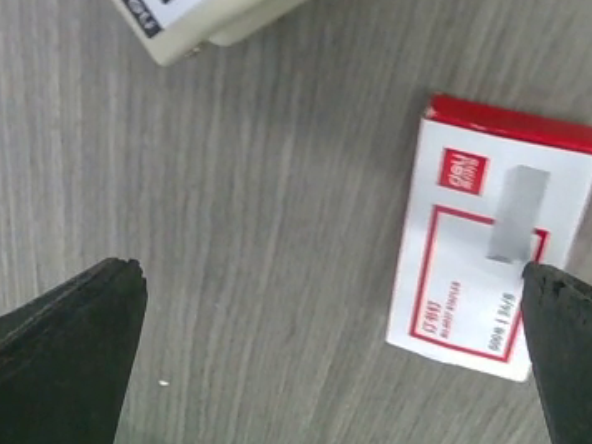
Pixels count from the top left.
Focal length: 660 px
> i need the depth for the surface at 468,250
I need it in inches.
about 6.1 in
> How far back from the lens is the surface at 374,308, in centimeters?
about 18.9 cm
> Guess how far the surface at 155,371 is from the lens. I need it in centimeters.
about 23.8 cm
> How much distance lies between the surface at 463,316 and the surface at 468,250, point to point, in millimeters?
about 21 mm
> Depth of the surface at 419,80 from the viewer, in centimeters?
about 14.8 cm
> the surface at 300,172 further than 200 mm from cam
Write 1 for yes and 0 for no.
0
